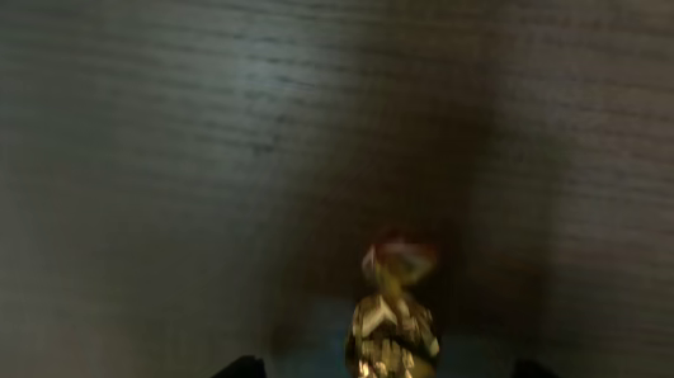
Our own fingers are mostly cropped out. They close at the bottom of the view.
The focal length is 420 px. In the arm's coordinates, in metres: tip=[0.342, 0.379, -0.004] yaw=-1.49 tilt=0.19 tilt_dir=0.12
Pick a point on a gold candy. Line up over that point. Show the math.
Gold candy: at (392, 332)
Where the gripper would land: (394, 359)
Error right in the image ≈ -0.001 m
Error up in the image ≈ 0.011 m
Image right, in the arm's axes = (cos(yaw), sin(yaw)) = (cos(-1.49), sin(-1.49)) = (0.081, -0.997)
Image up, in the arm's axes = (-sin(yaw), cos(yaw)) = (0.997, 0.081)
Move = error right × image right + error up × image up = -0.001 × (0.081, -0.997) + 0.011 × (0.997, 0.081) = (0.011, 0.002) m
Target = tip + move = (0.342, 0.379) + (0.011, 0.002) = (0.353, 0.381) m
Length of the move = √(0.011² + 0.002²) = 0.011 m
Lined up to begin with (within 0.02 m)? 0.011 < 0.02, so yes
